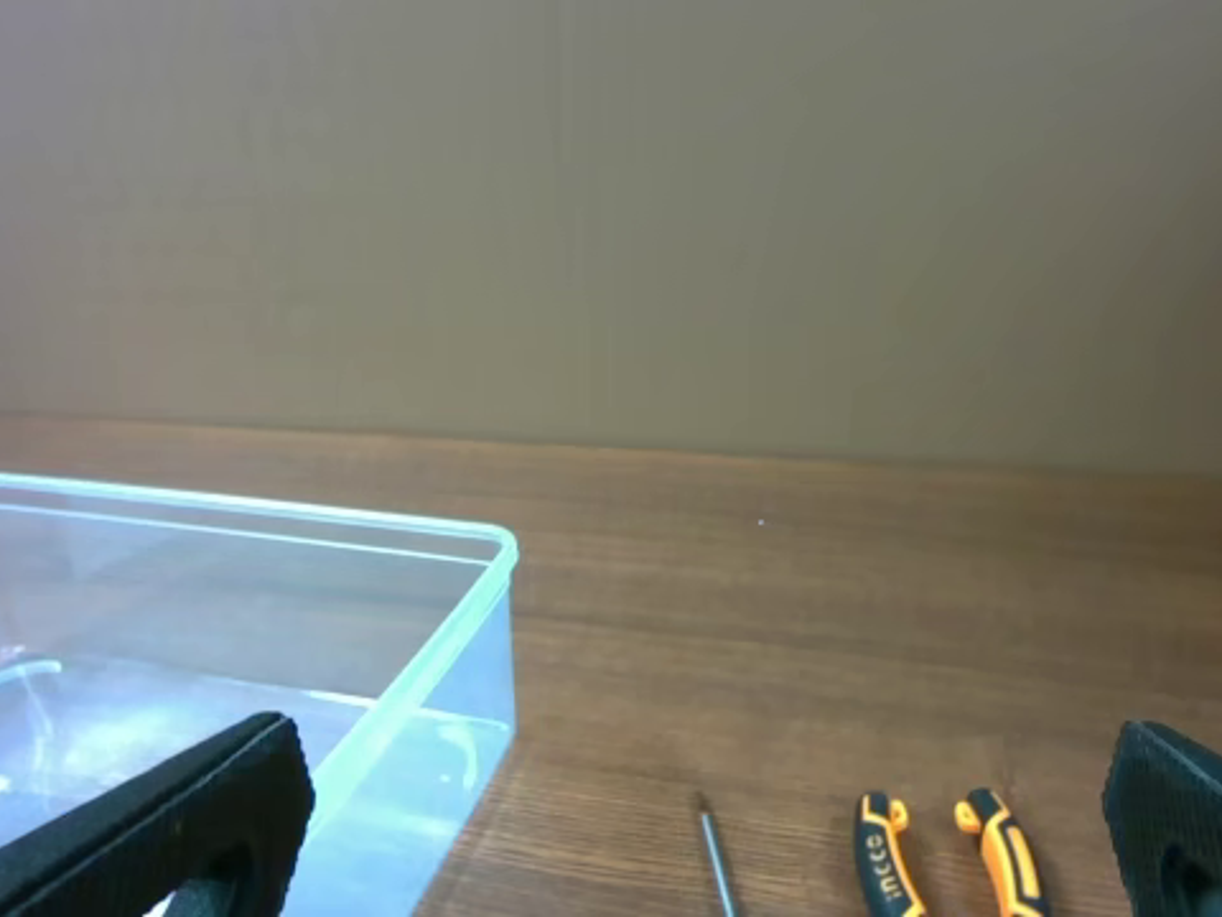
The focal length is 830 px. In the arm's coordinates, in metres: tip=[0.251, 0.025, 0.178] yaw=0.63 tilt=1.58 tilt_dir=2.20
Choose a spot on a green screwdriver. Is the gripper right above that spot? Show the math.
Green screwdriver: pixel (716, 862)
Spot straight below the gripper: below the image
Error right in the image ≈ -0.001 m
Error up in the image ≈ 0.145 m
Image right, in the arm's axes = (cos(yaw), sin(yaw)) = (cos(0.63), sin(0.63)) = (0.808, 0.589)
Image up, in the arm's axes = (-sin(yaw), cos(yaw)) = (-0.589, 0.808)
Move = error right * image right + error up * image up = -0.001 * (0.808, 0.589) + 0.145 * (-0.589, 0.808) = (-0.086, 0.117) m
New position = tip + move = (0.251, 0.025) + (-0.086, 0.117) = (0.165, 0.142) m
Length of the move = sqrt((-0.086)^2 + 0.117^2) = 0.145 m
Lined up (within 0.02 m)? 0.145 >= 0.02, so no
